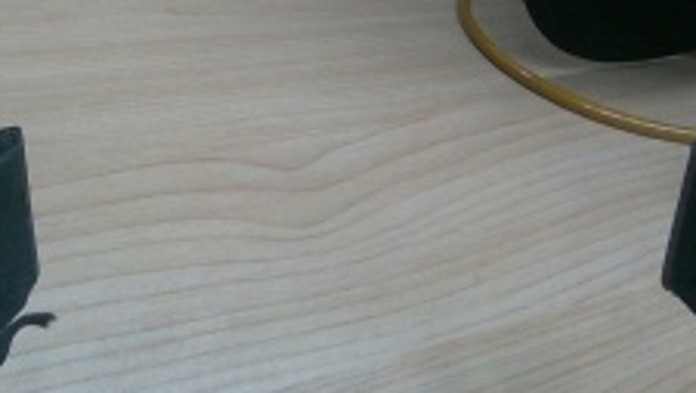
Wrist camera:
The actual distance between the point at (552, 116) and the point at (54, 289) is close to 18 centimetres.
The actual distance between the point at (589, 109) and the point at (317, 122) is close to 10 centimetres.
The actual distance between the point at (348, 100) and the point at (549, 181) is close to 8 centimetres.
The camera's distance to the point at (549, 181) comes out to 23 centimetres.
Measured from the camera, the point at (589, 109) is 26 centimetres away.
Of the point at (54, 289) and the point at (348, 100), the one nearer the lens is the point at (54, 289).
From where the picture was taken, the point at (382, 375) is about 17 centimetres away.
